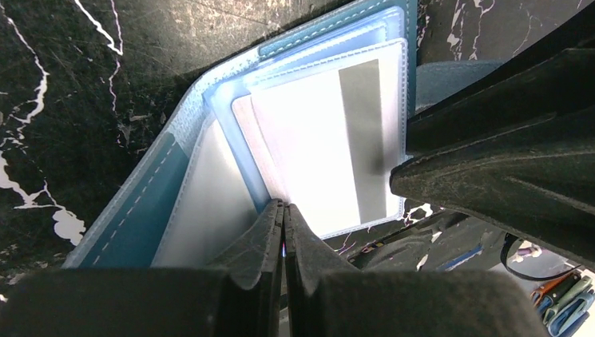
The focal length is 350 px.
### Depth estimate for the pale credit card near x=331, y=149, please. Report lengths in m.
0.128 meters

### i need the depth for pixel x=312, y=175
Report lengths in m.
0.135 meters

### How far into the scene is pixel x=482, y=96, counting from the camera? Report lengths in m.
0.117 meters

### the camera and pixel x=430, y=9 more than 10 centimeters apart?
yes

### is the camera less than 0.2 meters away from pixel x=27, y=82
yes

